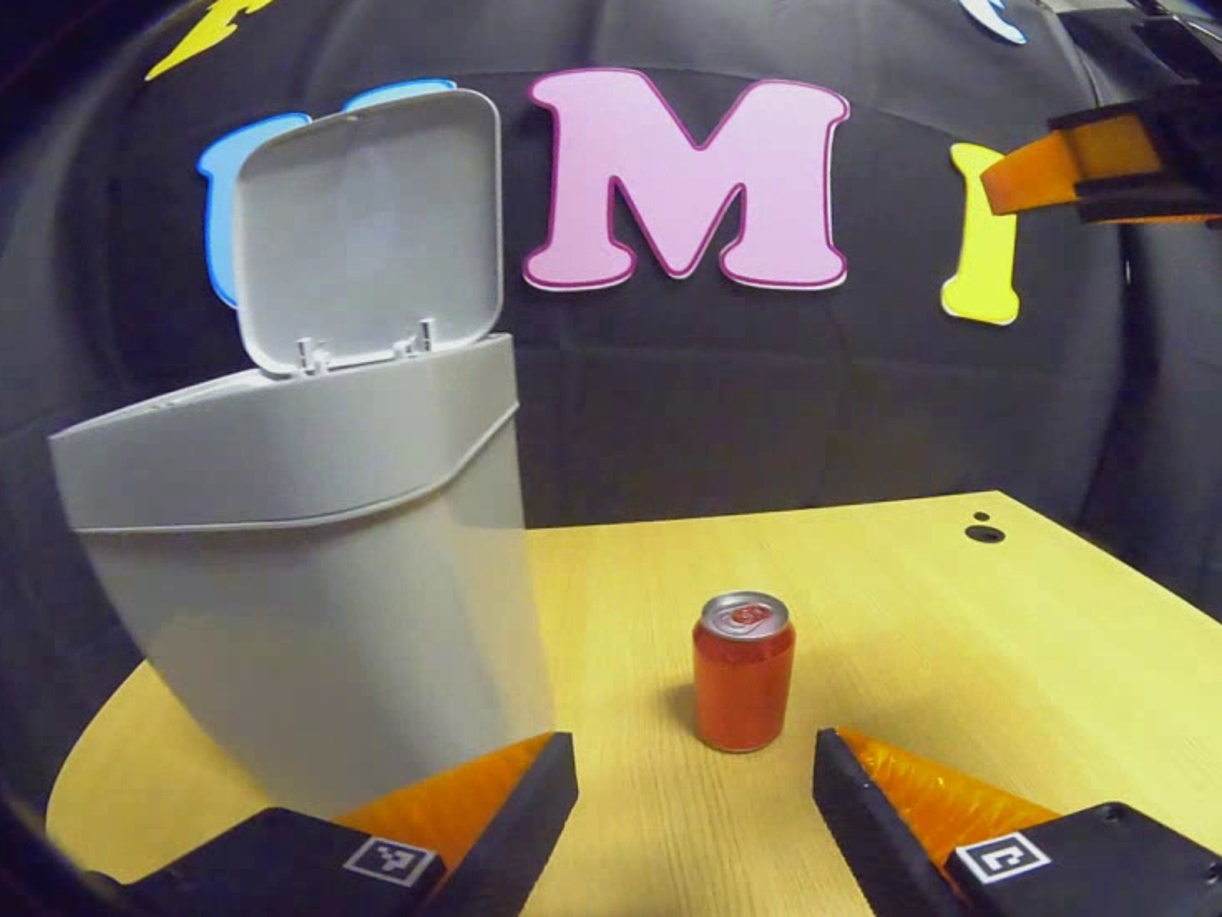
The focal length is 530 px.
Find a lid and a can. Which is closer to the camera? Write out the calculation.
Lid: at (371, 186), depth ≈ 22.3 cm
Can: at (739, 630), depth ≈ 29.5 cm
Comparison: 22.3 < 29.5
Closer: lid
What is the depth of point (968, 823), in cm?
8.0
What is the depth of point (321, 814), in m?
0.193
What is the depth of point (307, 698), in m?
0.155
